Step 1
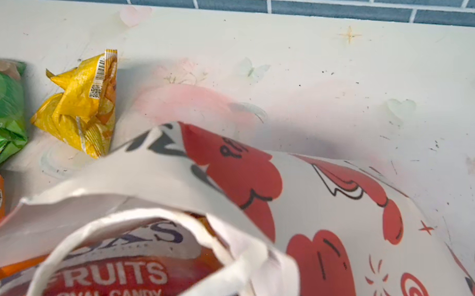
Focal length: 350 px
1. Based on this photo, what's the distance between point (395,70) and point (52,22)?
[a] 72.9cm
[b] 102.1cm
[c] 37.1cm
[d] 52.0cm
[d] 52.0cm
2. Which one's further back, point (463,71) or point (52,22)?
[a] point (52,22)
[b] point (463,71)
[a] point (52,22)
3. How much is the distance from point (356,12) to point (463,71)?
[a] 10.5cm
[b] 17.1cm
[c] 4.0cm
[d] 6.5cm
[b] 17.1cm
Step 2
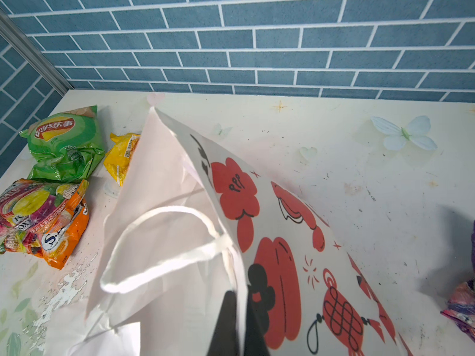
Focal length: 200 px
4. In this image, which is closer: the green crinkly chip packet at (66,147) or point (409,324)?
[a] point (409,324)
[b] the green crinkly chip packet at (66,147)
[a] point (409,324)
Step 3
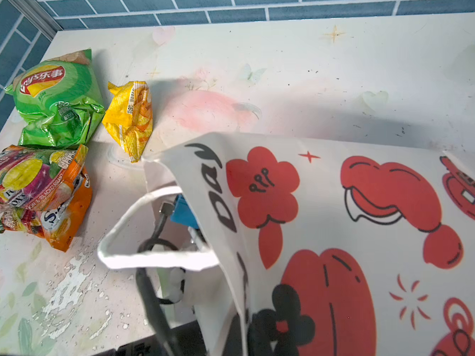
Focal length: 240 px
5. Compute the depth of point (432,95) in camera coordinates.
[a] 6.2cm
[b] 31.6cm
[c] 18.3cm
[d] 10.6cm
[b] 31.6cm
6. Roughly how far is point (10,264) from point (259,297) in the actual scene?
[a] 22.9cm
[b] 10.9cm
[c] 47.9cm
[c] 47.9cm
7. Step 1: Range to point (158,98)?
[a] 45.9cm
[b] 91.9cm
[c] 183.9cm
[a] 45.9cm
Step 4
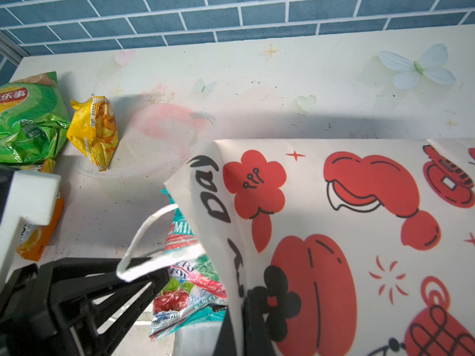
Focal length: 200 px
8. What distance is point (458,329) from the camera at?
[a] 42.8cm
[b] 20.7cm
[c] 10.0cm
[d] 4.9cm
[c] 10.0cm
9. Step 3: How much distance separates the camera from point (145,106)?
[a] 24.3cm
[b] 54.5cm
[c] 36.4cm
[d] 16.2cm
[c] 36.4cm
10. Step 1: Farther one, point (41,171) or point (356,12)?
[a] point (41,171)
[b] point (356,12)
[b] point (356,12)
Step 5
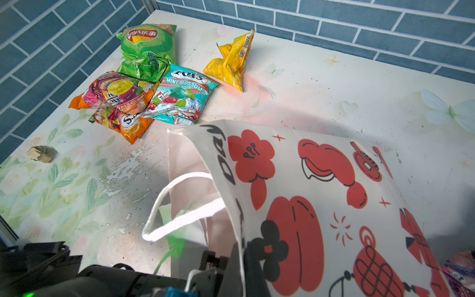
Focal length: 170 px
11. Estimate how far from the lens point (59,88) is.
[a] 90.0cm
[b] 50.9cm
[b] 50.9cm
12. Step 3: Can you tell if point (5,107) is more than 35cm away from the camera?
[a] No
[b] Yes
[b] Yes
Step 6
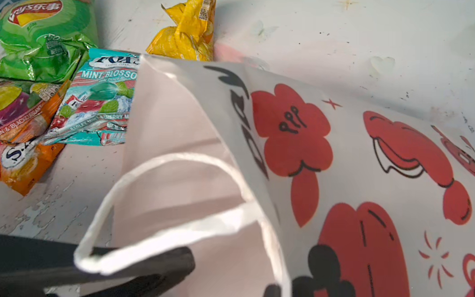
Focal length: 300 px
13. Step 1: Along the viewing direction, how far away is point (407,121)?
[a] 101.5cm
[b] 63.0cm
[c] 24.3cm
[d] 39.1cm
[d] 39.1cm
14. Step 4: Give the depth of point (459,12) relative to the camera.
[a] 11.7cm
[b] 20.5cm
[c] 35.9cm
[c] 35.9cm
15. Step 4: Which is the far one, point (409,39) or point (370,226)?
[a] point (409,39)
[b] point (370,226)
[a] point (409,39)
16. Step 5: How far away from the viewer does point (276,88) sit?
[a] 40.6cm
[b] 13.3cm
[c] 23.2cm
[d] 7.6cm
[a] 40.6cm
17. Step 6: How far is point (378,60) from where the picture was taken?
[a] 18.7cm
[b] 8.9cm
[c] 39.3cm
[c] 39.3cm
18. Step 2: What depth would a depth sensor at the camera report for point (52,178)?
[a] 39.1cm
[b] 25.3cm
[a] 39.1cm
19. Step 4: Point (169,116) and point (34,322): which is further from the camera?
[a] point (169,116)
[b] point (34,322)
[a] point (169,116)
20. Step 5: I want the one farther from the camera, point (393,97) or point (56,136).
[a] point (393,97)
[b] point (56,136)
[b] point (56,136)
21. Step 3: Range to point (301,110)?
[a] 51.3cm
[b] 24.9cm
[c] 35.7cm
[c] 35.7cm
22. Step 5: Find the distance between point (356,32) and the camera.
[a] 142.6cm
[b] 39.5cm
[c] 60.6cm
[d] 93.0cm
[b] 39.5cm
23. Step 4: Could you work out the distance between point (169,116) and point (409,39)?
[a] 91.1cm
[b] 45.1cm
[b] 45.1cm
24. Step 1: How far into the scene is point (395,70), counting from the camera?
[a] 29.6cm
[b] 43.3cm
[b] 43.3cm
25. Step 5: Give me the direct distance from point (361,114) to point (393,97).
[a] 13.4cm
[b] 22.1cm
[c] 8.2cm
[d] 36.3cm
[c] 8.2cm
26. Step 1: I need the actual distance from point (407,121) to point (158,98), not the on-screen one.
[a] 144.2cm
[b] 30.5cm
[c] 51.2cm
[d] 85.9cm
[b] 30.5cm
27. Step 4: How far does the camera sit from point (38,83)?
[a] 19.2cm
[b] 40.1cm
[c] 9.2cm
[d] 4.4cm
[b] 40.1cm
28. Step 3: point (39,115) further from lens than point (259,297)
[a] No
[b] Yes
[b] Yes
